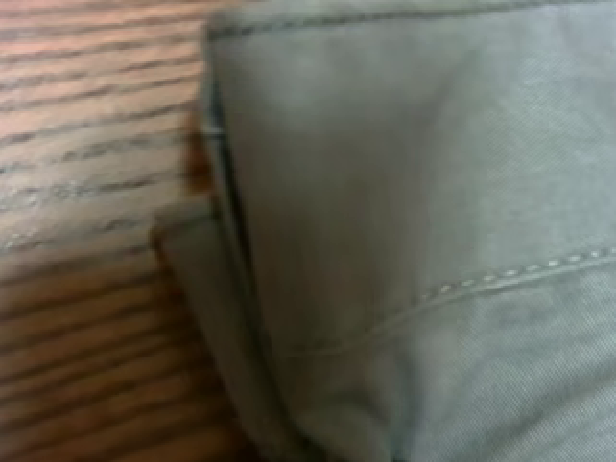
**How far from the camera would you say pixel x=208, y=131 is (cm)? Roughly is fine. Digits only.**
10

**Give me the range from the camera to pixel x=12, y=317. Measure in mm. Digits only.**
88

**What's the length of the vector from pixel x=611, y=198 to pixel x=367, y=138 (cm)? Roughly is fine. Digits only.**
5

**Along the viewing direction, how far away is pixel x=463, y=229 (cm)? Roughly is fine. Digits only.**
11

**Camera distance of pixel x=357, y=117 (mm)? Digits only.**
105

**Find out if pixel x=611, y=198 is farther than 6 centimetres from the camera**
Yep.

